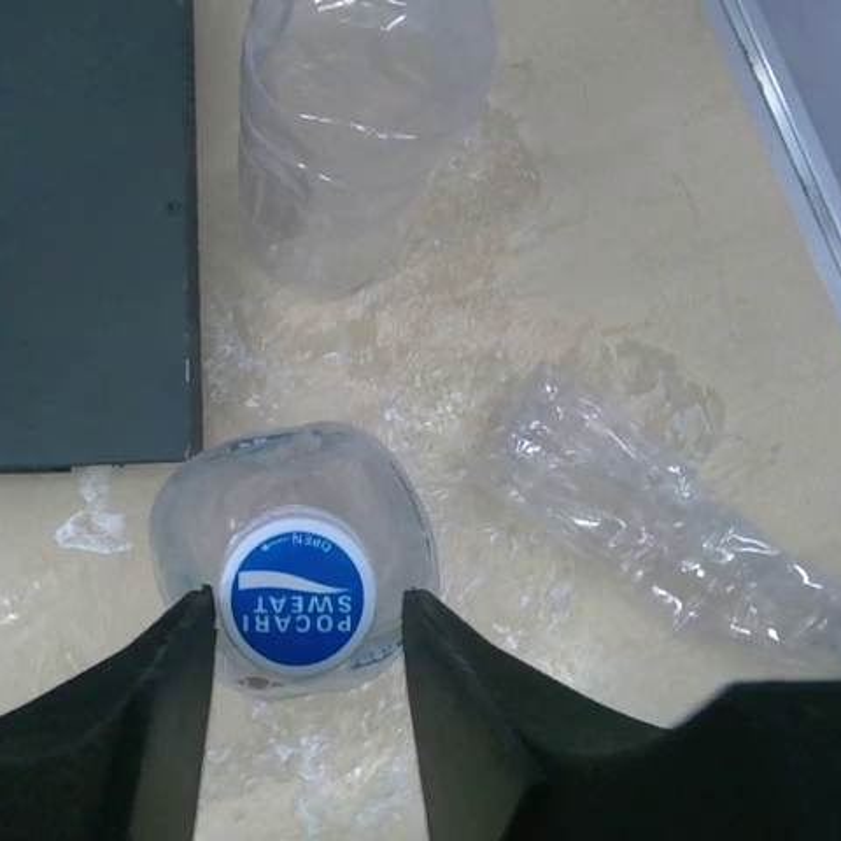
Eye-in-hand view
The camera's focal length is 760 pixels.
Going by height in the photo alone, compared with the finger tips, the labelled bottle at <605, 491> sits higher.
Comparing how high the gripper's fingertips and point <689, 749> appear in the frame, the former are higher.
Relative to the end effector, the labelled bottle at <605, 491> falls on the right.
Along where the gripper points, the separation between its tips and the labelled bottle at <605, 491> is 13.9 cm.
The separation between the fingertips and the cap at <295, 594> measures 1.1 cm.
